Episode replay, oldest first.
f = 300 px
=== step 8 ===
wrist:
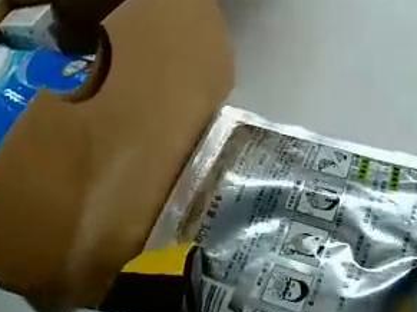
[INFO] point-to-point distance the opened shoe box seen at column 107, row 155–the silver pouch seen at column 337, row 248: 10.5 cm
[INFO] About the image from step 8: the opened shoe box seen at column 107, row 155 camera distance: 12.0 cm
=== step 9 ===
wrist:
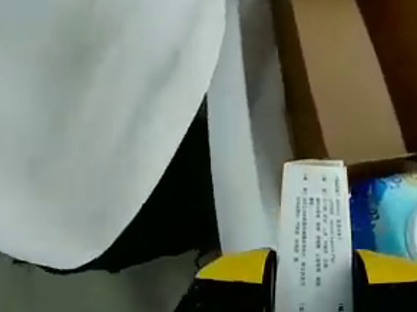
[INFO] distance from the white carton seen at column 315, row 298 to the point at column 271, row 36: 30.5 cm
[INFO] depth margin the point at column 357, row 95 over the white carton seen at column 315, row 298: 20.4 cm
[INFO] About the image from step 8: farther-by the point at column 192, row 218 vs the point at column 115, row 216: 2.0 cm
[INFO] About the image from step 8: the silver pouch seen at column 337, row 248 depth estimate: 12.2 cm
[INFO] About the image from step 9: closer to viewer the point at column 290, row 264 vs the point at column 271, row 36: The point at column 290, row 264
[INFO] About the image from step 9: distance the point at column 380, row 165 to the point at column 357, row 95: 13.4 cm
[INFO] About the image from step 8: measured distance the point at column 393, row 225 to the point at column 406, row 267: 2.1 cm
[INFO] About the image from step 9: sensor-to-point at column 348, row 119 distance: 28.6 cm
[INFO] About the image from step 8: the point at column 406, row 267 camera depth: 10.6 cm
